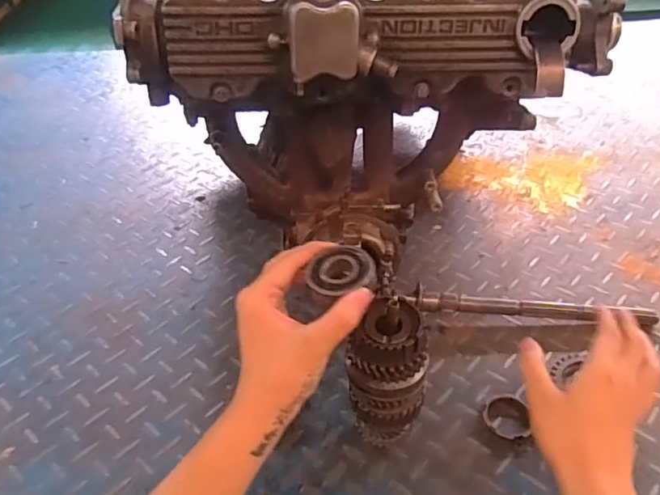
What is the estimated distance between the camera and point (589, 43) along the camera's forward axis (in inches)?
20.54

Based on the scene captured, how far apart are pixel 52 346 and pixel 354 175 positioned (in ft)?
1.359

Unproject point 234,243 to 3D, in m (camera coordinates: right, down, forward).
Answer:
(-0.134, -0.006, 0.770)

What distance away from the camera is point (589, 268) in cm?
70.8

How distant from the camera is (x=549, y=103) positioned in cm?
100.4

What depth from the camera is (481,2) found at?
0.481 metres

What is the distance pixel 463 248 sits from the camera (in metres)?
0.747

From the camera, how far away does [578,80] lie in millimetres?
1068

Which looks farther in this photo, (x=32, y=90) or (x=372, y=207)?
(x=32, y=90)

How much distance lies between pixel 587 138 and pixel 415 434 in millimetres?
648

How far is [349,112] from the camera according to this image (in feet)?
2.035

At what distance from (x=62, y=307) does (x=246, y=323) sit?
403mm

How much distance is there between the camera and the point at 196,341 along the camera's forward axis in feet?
2.097

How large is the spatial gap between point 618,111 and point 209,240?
756 millimetres

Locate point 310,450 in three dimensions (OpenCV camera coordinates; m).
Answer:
(-0.019, 0.196, 0.526)

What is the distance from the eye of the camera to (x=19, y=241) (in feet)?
2.594

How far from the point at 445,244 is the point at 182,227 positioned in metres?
0.378

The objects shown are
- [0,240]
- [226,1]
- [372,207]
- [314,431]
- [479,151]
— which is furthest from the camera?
[479,151]

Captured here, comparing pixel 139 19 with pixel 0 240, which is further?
pixel 0 240

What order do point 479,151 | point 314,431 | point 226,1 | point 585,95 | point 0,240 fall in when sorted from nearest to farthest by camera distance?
point 226,1 → point 314,431 → point 0,240 → point 479,151 → point 585,95

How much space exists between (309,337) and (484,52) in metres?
0.308

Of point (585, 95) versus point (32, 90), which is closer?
point (585, 95)

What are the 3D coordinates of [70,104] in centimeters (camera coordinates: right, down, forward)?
(-53.4, -29.4, 112.5)
